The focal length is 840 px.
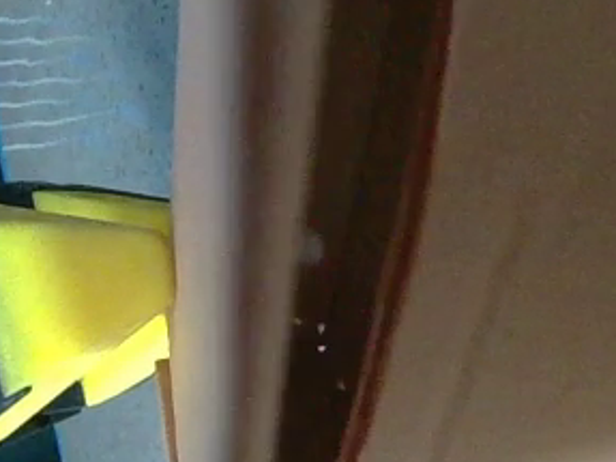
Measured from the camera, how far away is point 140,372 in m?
0.217

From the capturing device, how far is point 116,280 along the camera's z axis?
16.8 centimetres

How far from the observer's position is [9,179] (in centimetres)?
64.7

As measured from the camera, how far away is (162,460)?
0.376 m

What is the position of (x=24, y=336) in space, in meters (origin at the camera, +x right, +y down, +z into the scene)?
(-0.053, 0.020, 0.162)

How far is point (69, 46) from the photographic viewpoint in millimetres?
403

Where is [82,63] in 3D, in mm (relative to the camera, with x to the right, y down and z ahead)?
(-100, -74, 388)

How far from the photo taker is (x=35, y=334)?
0.162 metres

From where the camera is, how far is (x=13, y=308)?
0.531ft

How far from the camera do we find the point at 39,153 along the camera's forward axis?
518mm

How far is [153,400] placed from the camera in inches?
14.59
